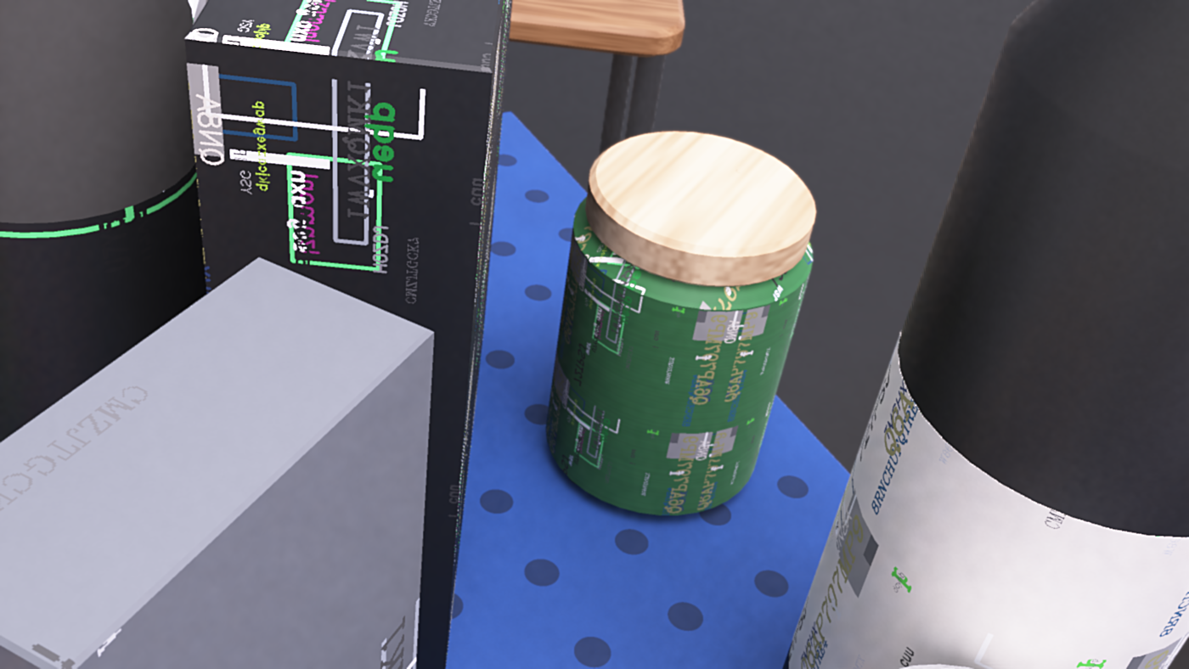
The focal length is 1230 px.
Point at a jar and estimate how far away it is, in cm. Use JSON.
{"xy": [676, 319], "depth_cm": 38.8}
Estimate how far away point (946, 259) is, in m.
0.258
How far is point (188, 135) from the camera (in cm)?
31.3
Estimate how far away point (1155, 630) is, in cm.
26.9
